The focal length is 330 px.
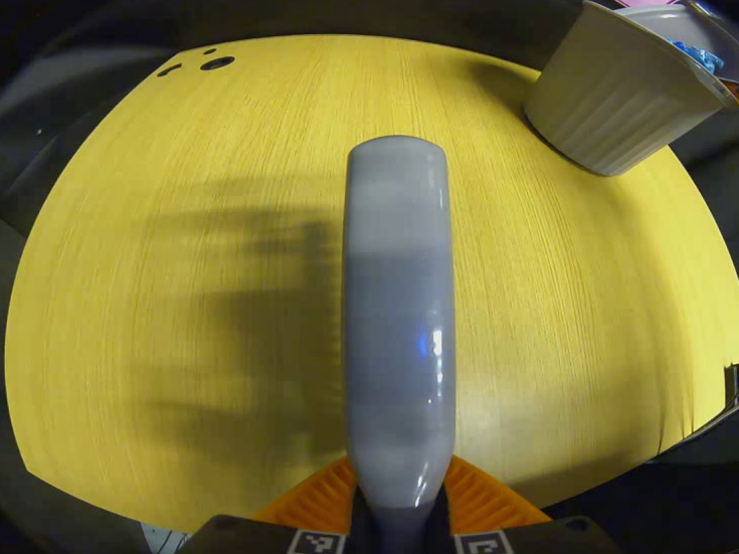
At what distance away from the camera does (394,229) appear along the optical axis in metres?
0.10

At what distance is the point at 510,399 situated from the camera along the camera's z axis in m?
0.17

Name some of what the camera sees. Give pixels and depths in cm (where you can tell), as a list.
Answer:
- bin (615, 100)
- broom (399, 311): 9.2 cm
- desk (163, 240): 17.3 cm

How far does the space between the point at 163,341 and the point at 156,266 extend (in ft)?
0.17

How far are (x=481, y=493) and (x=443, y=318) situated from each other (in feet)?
0.23

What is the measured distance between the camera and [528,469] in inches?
5.97

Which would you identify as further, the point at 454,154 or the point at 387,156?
the point at 454,154

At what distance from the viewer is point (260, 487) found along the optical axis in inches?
5.27

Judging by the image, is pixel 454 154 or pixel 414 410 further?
pixel 454 154

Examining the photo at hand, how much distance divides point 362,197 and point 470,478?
0.383ft

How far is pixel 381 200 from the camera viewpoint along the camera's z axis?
0.335 feet

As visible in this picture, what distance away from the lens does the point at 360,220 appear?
0.10 meters

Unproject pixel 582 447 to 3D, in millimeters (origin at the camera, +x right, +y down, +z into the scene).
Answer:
(148, 134, 158)

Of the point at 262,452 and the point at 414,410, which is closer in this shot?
the point at 414,410

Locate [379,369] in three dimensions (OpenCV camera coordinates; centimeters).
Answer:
(0.3, 3.0, 8.9)

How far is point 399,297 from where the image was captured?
0.09m

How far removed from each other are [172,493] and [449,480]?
6.41 inches

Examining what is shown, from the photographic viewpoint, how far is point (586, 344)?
7.34 inches
